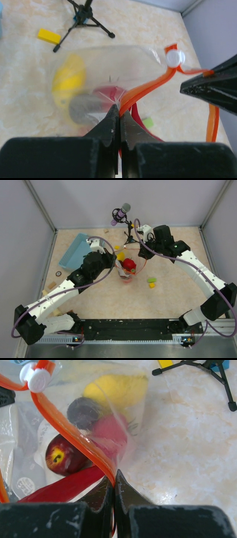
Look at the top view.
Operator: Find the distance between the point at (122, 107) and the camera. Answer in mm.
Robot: Somewhere near 133 mm.
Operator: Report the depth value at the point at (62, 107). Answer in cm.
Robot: It's roughly 36.3 cm from the lens.
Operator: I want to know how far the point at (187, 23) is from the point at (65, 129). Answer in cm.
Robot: It comes to 77.7 cm.
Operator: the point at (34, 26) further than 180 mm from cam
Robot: Yep
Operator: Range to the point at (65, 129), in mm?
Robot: Looks like 357 mm.
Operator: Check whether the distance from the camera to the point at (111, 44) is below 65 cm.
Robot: Yep
